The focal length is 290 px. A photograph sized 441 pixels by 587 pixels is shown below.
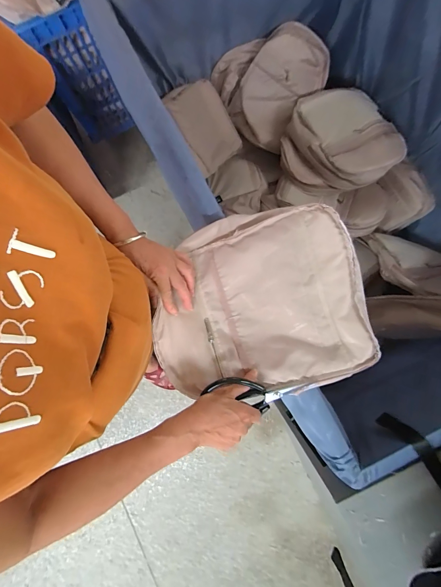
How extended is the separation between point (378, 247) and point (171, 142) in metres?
0.808

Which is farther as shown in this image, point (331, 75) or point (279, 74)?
point (331, 75)

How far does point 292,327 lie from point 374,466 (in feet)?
0.918

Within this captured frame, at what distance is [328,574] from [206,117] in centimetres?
177.8

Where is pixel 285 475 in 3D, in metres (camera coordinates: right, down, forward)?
(0.256, 0.722, 1.160)

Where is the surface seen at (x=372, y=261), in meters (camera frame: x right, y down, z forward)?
(0.575, -0.119, 1.104)

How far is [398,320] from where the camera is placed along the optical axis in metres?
0.929

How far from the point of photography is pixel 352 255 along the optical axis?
1.611 ft

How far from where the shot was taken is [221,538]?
45.36 inches

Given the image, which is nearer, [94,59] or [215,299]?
[215,299]

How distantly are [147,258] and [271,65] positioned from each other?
93.4cm

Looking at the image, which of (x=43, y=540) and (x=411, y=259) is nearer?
(x=43, y=540)

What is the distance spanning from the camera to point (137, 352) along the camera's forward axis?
400 mm

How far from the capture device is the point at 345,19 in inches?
38.93

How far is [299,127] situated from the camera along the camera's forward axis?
101.0 centimetres

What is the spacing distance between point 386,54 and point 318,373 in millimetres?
1100

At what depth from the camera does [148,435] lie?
38.9cm

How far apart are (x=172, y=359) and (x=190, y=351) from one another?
1.30 inches

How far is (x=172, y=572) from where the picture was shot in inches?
44.61

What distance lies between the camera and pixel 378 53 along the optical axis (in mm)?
974

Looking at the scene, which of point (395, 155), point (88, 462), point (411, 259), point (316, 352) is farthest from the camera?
point (411, 259)

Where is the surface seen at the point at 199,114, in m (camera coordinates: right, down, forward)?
(-0.077, -0.651, 1.059)

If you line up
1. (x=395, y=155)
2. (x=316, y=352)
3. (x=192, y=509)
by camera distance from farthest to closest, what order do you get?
1. (x=192, y=509)
2. (x=395, y=155)
3. (x=316, y=352)
